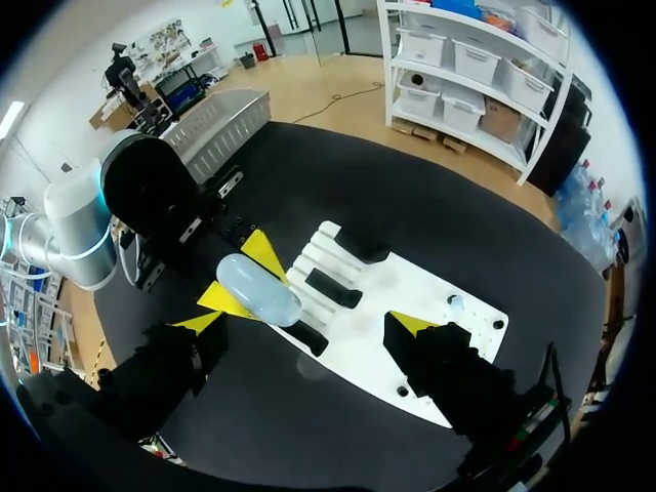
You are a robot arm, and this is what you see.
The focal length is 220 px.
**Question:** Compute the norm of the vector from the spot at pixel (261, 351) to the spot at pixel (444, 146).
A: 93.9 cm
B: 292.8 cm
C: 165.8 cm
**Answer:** C: 165.8 cm

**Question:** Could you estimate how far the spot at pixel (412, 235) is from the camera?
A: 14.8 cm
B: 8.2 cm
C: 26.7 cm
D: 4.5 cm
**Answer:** C: 26.7 cm

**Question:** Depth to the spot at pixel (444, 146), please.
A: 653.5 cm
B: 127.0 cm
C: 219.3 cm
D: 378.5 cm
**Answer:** B: 127.0 cm

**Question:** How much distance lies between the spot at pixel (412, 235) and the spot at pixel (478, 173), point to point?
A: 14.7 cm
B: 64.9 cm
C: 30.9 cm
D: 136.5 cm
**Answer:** D: 136.5 cm

